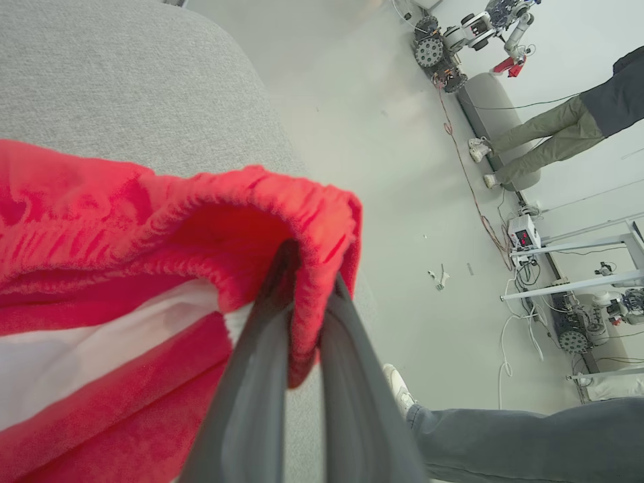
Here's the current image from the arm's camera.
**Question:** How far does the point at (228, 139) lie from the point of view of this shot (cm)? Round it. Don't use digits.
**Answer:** Thirty centimetres.

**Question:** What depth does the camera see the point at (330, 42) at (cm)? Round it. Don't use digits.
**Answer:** One hundred fifty-three centimetres.

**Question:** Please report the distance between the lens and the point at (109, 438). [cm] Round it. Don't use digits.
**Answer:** Fifteen centimetres.

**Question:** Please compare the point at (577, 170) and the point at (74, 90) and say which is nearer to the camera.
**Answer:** The point at (74, 90).

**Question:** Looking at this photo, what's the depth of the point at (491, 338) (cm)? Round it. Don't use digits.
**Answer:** One hundred sixty-four centimetres.

